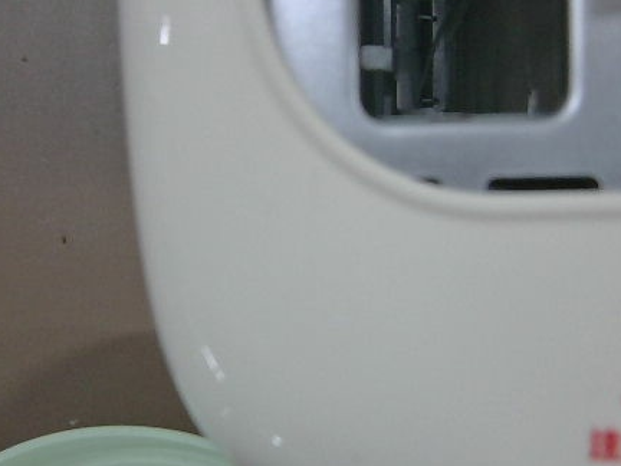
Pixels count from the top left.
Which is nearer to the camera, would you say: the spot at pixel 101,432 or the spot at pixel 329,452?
spot at pixel 329,452
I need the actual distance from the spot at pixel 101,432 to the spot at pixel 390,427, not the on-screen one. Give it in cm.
16.2
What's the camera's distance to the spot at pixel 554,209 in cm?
7.9
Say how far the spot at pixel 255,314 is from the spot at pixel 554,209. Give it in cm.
3.7
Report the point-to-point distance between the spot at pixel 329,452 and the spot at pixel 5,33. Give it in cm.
22.2
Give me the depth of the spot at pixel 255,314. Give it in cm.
8.0
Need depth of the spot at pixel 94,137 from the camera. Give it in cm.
24.2
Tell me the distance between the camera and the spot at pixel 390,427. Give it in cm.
7.9
